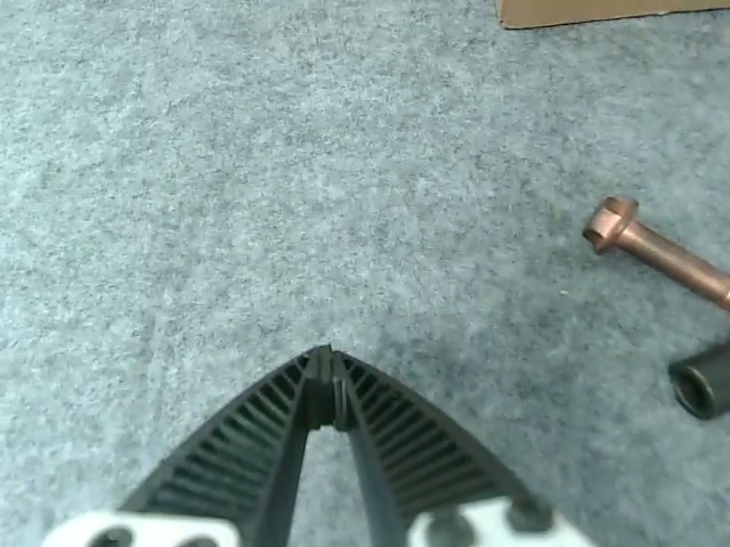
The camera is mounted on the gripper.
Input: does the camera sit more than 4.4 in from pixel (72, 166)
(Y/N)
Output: Y
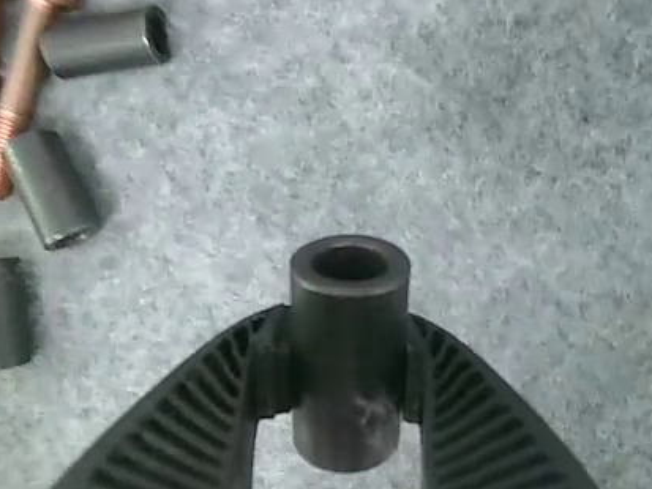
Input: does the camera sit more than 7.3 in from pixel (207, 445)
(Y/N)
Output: N
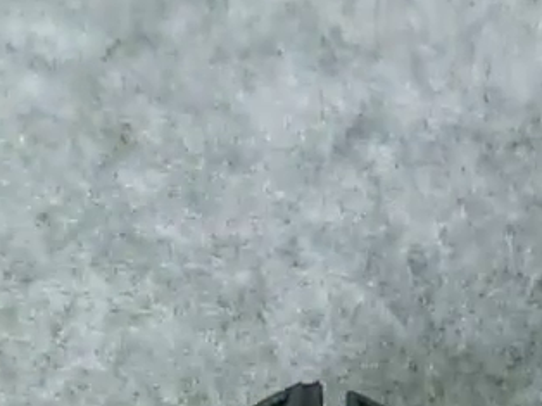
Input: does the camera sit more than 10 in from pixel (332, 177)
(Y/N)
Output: N
